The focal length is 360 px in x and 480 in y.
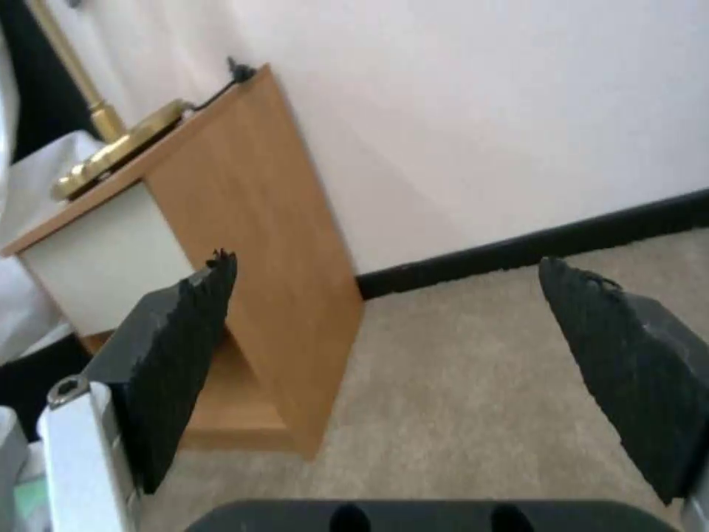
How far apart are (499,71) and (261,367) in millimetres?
492

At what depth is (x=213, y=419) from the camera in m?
0.698

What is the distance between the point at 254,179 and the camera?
0.582 meters

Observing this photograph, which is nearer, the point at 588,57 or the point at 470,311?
the point at 588,57

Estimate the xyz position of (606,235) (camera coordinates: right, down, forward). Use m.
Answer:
(0.426, -0.040, 0.606)

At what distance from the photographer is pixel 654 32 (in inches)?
18.17

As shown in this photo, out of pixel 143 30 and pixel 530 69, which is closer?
pixel 530 69

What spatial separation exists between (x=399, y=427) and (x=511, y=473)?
0.176 metres

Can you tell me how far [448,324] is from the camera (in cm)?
67.5

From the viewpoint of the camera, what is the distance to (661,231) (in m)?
0.575

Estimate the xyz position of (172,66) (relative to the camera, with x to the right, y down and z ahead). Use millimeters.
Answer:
(-368, -302, 718)

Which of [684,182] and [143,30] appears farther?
[143,30]

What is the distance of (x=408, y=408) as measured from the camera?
59.3 cm

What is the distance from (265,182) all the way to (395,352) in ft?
1.100

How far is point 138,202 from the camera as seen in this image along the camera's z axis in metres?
0.442

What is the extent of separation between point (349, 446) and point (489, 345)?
0.264 metres

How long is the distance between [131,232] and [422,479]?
0.467 m

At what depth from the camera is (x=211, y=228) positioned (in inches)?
19.69

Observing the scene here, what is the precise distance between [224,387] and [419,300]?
430 mm

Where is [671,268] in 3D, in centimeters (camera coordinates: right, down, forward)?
(47.6, 0.2, 53.8)

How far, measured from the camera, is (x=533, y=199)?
0.618 m
